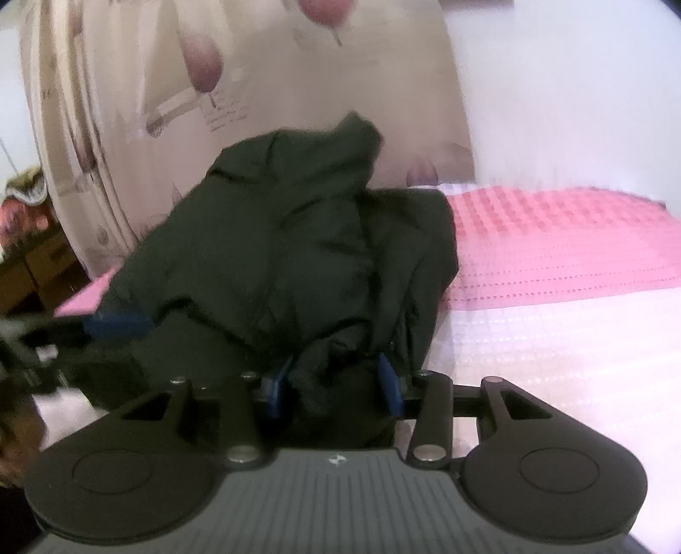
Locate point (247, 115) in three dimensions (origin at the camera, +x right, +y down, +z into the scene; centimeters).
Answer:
(-17.5, -32.5, 54.0)

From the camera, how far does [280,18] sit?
1.315 ft

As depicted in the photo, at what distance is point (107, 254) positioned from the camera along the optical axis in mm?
1007

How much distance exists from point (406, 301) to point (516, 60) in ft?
1.67

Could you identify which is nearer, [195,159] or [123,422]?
[123,422]

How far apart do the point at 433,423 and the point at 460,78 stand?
1.803 ft

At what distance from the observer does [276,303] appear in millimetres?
149

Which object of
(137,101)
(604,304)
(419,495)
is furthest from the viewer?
(137,101)

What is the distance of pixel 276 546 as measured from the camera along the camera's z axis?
0.108 ft

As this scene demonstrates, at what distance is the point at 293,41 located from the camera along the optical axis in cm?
42.4

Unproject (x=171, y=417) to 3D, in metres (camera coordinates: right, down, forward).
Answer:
(-0.039, 0.032, 0.063)

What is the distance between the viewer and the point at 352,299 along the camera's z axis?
0.488 feet

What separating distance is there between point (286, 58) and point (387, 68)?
0.593 ft

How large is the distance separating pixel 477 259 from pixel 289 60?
18.10 inches

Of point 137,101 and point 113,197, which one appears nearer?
point 137,101

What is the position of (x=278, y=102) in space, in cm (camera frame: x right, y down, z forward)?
(-11.1, -33.7, 51.8)

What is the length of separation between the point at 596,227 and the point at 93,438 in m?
0.44

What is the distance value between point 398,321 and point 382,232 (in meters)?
0.06

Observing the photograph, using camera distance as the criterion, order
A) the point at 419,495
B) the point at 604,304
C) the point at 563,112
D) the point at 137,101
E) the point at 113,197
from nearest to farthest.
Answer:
the point at 419,495 → the point at 604,304 → the point at 563,112 → the point at 137,101 → the point at 113,197

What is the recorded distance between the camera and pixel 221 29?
1.388 feet

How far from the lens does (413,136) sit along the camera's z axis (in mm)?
491

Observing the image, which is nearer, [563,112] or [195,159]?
[563,112]

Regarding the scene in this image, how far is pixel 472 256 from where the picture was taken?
298 mm
